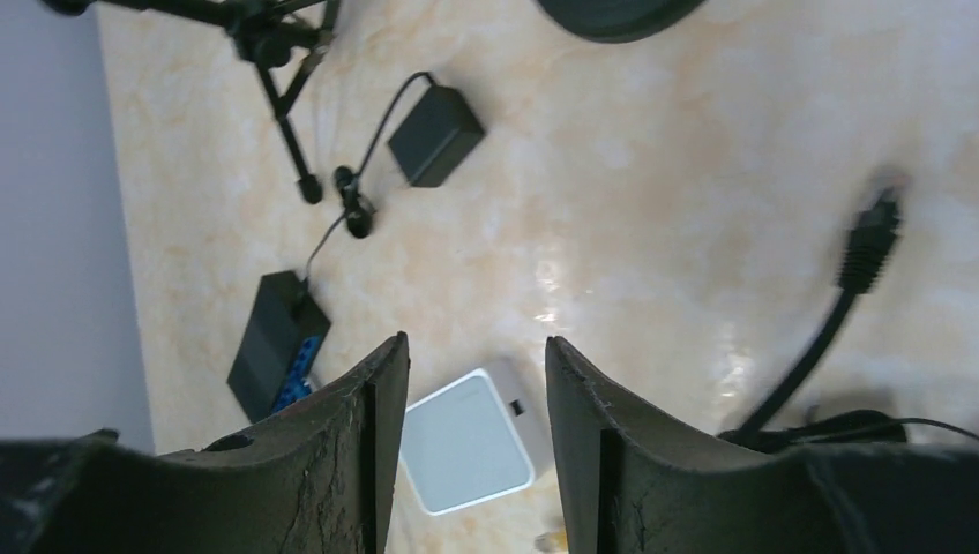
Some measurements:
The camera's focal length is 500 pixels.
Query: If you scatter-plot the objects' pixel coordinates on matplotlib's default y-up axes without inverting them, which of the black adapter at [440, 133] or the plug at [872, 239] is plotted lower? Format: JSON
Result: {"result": "the black adapter"}
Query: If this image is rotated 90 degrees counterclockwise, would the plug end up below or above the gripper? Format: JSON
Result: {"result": "above"}
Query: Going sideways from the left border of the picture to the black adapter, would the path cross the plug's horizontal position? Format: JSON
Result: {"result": "no"}
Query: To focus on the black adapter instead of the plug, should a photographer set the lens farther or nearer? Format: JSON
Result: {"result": "farther"}
